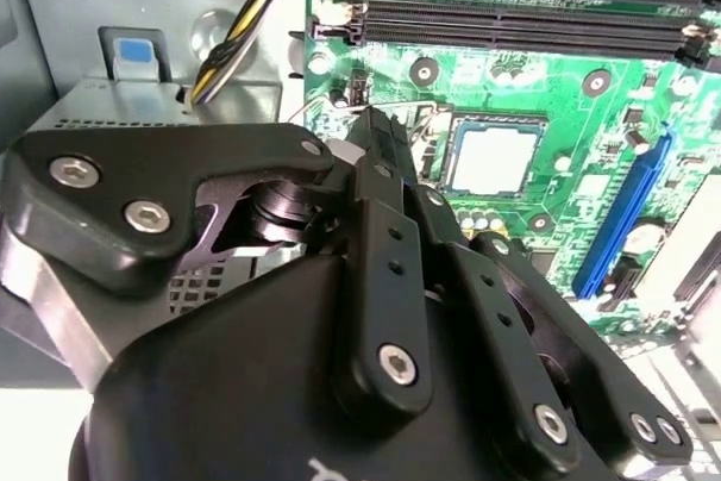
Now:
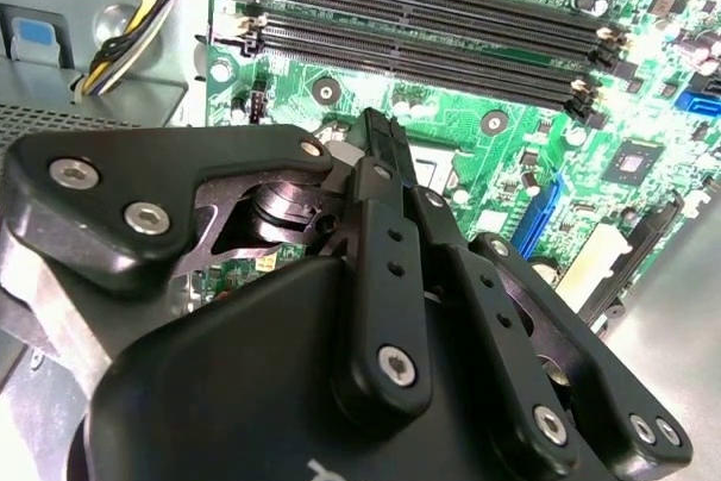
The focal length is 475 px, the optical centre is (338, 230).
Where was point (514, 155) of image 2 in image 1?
[617, 114]
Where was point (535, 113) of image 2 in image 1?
[641, 67]
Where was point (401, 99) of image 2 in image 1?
[502, 70]
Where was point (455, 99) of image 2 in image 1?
[555, 63]
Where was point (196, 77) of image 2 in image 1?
[291, 75]
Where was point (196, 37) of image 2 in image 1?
[291, 34]
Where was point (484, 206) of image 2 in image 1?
[586, 171]
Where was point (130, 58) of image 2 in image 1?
[234, 63]
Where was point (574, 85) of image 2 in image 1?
[685, 31]
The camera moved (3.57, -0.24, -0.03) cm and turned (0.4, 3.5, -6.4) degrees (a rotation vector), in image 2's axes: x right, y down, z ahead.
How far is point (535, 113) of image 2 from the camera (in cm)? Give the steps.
Same point in image 1: (641, 67)
Lens distortion: small
With the camera's turn undone = (641, 67) rotated by (-0.4, -3.5, 6.4) degrees = (616, 108)
Parallax in x = 616 - 535 = 81 px
Pixels from centre = 616 - 338 = 278 px
Depth = (focal length * move right - pixels from centre * move ahead) / parallax = (475 * 3.57 - 278 * (-0.03)) / 81 = (1695.75 - (-8.34)) / 81 = 1704.09 / 81 = 21.0 cm
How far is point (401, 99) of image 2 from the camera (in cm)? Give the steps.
Same point in image 1: (502, 70)
Lens distortion: small
With the camera's turn undone = (502, 70) rotated by (-0.4, -3.5, 6.4) degrees = (486, 94)
Parallax in x = 486 - 401 = 85 px
Pixels from centre = 486 - 338 = 148 px
Depth = (focal length * move right - pixels from centre * move ahead) / parallax = (475 * 3.57 - 148 * (-0.03)) / 85 = (1695.75 - (-4.44)) / 85 = 1700.19 / 85 = 20.0 cm
